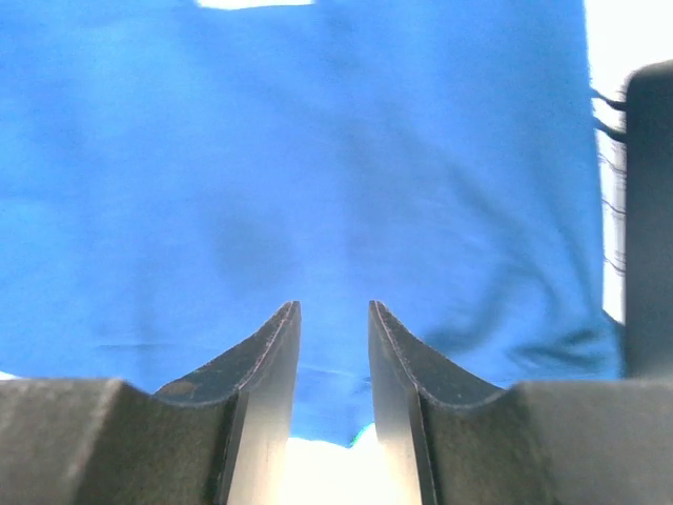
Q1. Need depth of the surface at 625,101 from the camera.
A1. Around 0.175 metres.

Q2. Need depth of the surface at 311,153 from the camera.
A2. Around 0.204 metres.

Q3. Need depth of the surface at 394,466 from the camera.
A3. Around 0.077 metres.

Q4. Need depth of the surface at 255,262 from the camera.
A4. Around 0.223 metres.

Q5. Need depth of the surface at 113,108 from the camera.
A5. Around 0.194 metres.

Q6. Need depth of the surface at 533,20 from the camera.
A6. Around 0.187 metres.

